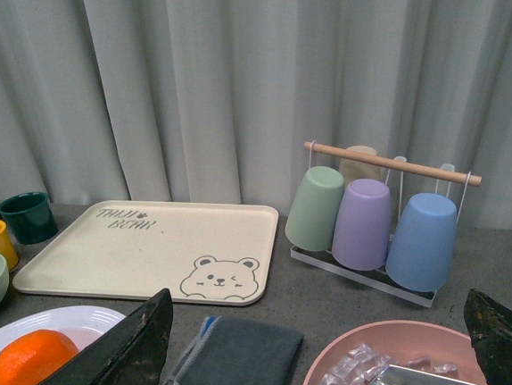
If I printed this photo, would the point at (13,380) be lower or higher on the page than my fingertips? lower
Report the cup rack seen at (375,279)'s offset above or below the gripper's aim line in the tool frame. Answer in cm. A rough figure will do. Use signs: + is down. +27
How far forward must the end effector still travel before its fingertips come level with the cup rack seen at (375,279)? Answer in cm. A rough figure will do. 33
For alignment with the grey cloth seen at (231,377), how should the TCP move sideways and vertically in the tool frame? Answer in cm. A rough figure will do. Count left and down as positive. [+6, +27]
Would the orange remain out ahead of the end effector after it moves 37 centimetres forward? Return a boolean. false
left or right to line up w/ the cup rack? right
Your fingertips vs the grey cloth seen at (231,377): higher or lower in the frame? higher
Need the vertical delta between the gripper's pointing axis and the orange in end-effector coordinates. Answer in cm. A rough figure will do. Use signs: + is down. +22
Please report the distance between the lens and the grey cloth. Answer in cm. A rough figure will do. 38
